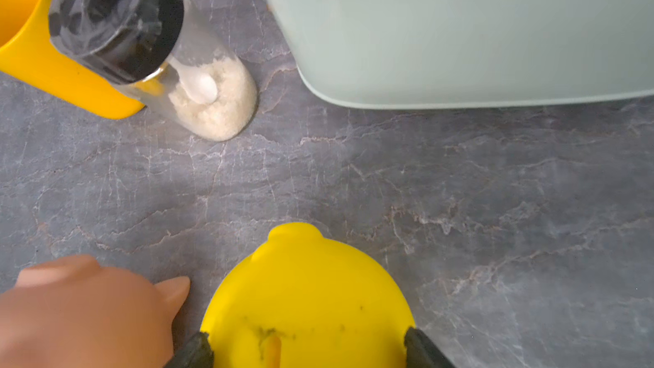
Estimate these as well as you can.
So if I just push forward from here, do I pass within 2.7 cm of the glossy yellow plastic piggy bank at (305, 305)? yes
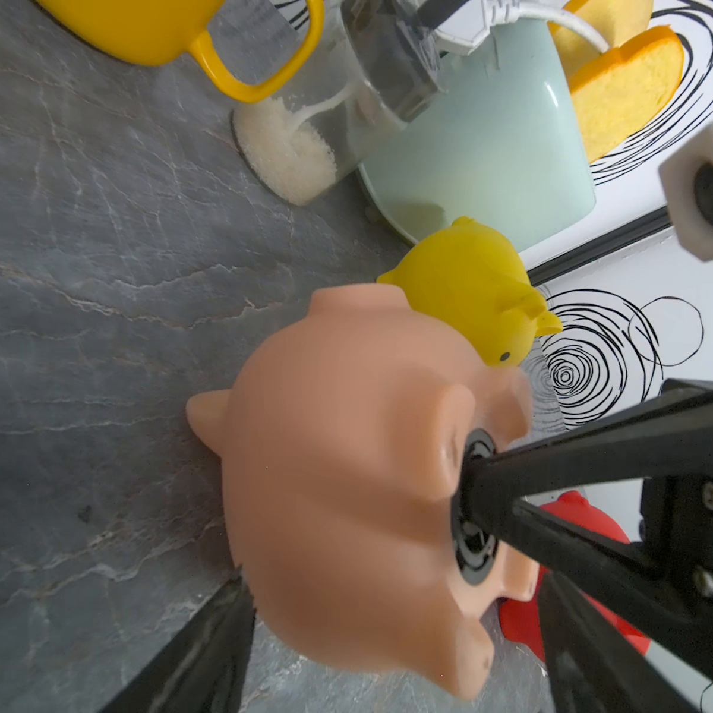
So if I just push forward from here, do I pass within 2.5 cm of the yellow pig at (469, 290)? no
